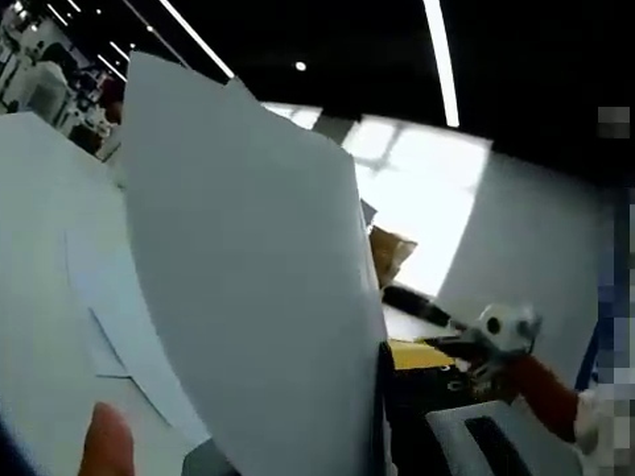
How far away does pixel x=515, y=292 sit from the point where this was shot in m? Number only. 1.83
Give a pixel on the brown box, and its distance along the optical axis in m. x=390, y=251, 1.78 m
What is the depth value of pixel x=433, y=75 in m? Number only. 2.25
